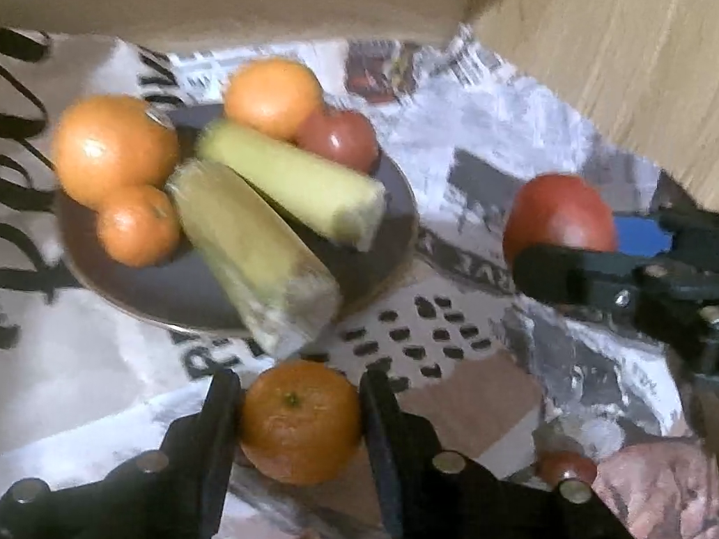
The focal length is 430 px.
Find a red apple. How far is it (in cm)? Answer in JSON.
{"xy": [342, 136], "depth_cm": 22.2}
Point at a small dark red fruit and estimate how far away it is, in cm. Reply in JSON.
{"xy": [554, 207], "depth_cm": 12.4}
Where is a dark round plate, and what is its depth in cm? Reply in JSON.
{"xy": [180, 292], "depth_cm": 18.3}
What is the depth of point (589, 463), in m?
0.134
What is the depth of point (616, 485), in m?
0.133
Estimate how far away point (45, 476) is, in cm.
12.8
